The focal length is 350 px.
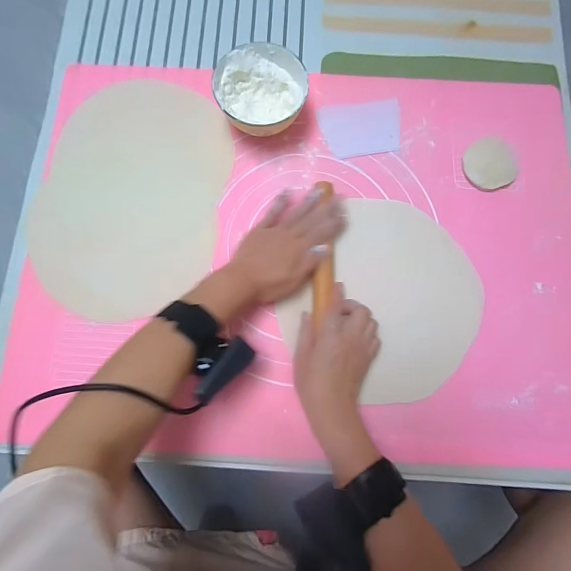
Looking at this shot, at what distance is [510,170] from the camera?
46.1 cm

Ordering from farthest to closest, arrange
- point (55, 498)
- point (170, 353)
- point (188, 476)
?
point (188, 476) → point (170, 353) → point (55, 498)

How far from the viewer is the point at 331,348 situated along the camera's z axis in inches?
14.30

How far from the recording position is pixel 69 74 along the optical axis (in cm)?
49.0

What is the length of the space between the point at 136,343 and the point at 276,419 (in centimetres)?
23.8

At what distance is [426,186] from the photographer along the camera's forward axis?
1.546ft

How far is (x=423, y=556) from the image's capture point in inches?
11.50

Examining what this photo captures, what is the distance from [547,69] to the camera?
499 millimetres

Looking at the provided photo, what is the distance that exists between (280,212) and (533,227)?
33.6cm

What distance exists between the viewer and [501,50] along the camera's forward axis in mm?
516

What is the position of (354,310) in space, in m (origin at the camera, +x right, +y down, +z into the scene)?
(0.078, 0.028, 0.397)

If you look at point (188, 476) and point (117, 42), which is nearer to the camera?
point (117, 42)

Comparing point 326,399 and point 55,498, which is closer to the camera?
point 55,498

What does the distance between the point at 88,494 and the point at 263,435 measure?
27.2 centimetres

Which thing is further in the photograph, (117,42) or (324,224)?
(117,42)

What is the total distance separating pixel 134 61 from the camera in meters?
0.50

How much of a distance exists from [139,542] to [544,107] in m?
0.77

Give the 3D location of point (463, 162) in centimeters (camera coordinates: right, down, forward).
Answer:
(24.0, -16.6, 46.5)

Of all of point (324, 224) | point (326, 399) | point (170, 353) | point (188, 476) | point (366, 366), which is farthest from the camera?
point (188, 476)

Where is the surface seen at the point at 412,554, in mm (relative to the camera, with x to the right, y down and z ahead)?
(103, 217, 295)

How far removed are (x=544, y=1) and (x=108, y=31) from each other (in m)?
0.66

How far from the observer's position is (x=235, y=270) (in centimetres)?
36.5

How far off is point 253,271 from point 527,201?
382 millimetres
